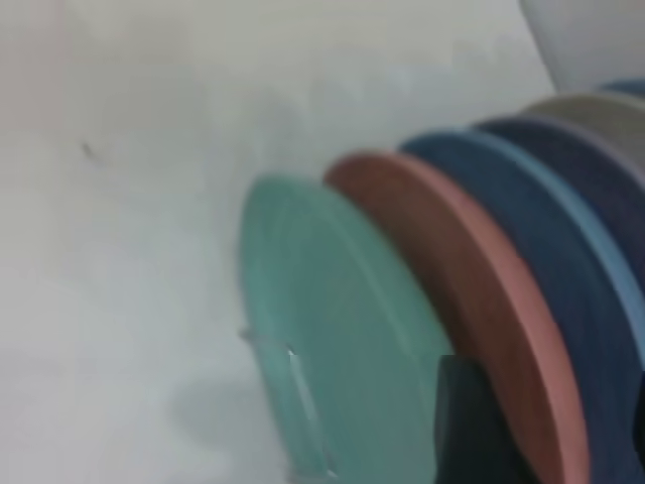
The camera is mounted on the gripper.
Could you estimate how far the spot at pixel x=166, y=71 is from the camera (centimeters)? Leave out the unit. 39.2
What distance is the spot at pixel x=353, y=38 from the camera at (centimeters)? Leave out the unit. 43.2
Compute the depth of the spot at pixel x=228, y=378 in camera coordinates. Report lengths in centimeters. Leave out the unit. 36.9
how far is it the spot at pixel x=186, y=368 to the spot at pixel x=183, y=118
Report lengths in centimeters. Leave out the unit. 15.6
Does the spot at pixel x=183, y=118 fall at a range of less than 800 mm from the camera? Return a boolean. True
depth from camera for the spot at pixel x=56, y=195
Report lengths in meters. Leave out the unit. 0.363
